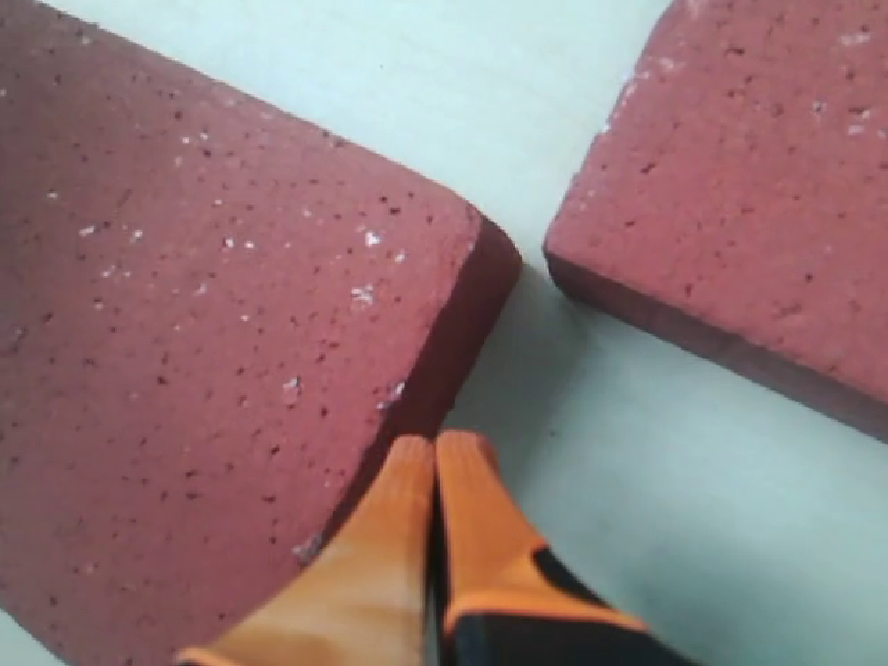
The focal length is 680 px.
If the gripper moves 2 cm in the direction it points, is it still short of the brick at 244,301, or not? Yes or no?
Yes.
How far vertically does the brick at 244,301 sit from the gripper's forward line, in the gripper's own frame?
2.4 cm up.
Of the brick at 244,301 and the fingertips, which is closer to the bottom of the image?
The fingertips.
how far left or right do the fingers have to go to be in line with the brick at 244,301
3.9 cm to the left.
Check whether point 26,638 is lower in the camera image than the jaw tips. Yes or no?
Yes.
